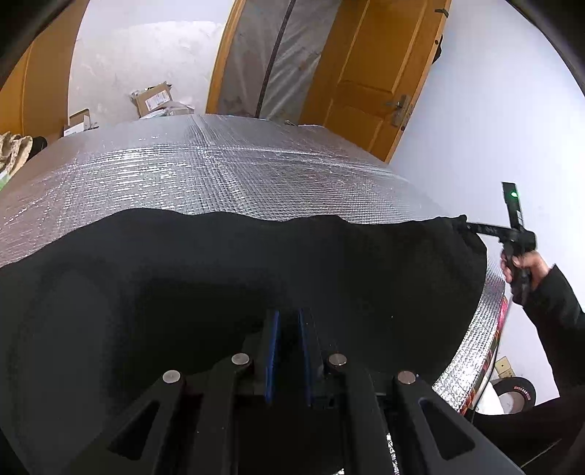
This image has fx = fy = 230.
**Straight-line distance, the surface at x=212, y=95 to the surface at x=196, y=240? [cm] Number only.**
139.7

**Measure the surface at x=433, y=370 to the surface at x=392, y=183, straight line. [cm] Number only.**
38.9

**closest to cam between the surface at x=288, y=347 and the surface at x=377, y=166?**
surface at x=288, y=347

**Which lies at the greater depth: the surface at x=433, y=370 or the surface at x=269, y=340?**
surface at x=433, y=370

**I'm wondering how far the surface at x=377, y=166 is from the surface at x=269, y=340. [cm] Number only.**
51.8

